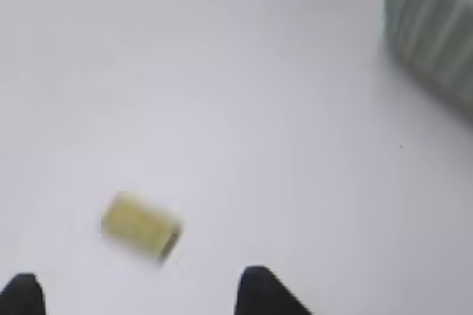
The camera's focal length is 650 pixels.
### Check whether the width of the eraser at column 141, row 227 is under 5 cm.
Yep.

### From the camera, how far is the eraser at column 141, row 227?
30.8 cm.

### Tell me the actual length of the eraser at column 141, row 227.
3.7 cm.

